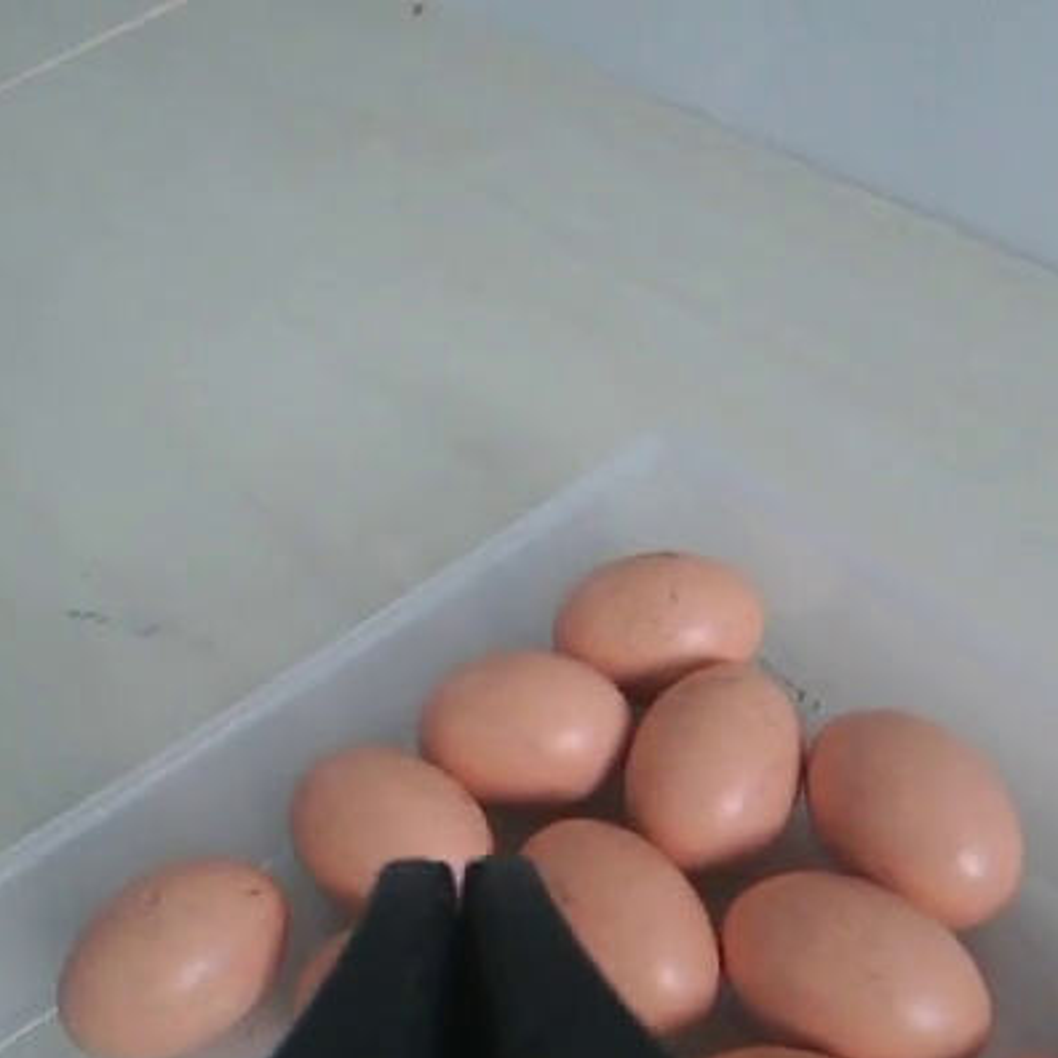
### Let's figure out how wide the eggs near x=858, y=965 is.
about 1.5 in

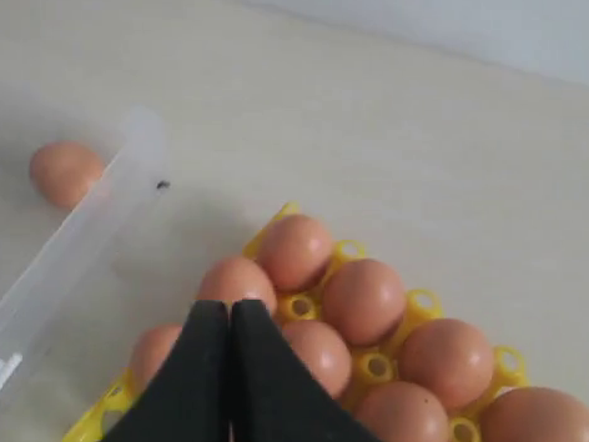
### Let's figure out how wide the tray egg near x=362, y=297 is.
about 1.6 in

